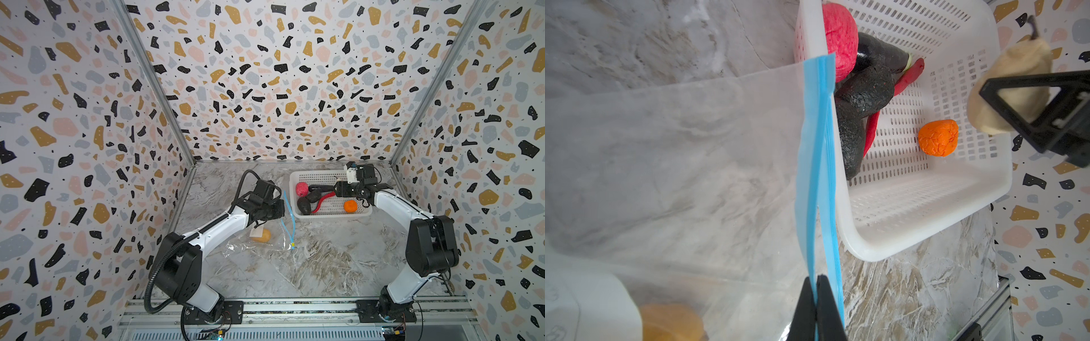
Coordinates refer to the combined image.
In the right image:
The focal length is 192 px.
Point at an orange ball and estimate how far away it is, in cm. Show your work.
Pixel: (937, 137)
Edge pixels: (937, 121), (939, 156)
Size in the image = √((939 - 937)² + (156 - 121)²) = 35 px
True size ≈ 5.6 cm
Depth = focal length × true size / size in the image = 192 × 5.6 / 35 = 30.7 cm
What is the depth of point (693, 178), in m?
0.182
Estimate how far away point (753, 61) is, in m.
0.215
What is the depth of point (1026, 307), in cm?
52.9
